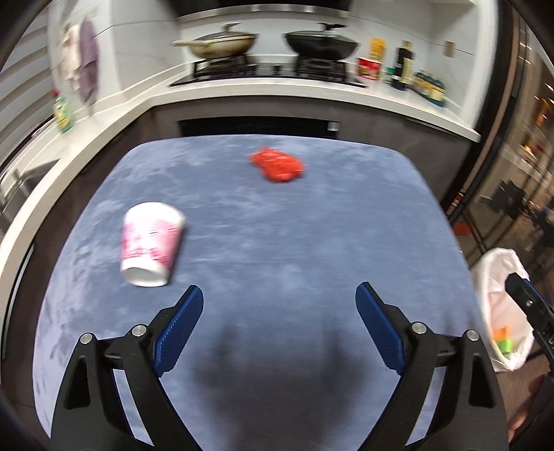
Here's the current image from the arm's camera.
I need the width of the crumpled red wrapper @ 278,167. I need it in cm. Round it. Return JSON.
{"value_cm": 5}
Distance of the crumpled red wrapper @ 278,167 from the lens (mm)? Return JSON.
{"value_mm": 311}
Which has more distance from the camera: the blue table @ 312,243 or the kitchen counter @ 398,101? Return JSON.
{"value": "kitchen counter"}
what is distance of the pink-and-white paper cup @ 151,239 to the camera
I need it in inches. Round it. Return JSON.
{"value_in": 8}
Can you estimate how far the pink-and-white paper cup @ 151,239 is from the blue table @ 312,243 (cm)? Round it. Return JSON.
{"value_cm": 19}
